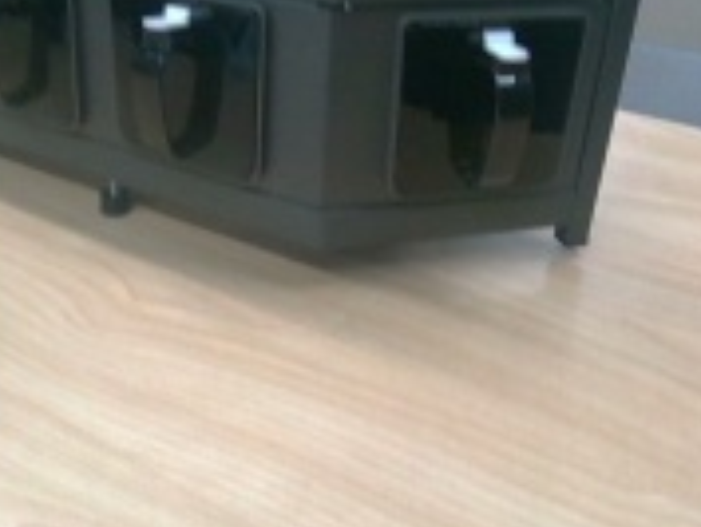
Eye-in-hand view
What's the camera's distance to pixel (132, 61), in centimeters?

40.4 cm

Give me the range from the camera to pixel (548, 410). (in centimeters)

37.4 cm

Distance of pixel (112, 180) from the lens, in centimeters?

49.6 cm

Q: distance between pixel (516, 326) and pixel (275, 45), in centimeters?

17.7 cm

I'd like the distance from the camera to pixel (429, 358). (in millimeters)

401 mm

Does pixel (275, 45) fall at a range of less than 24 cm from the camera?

No

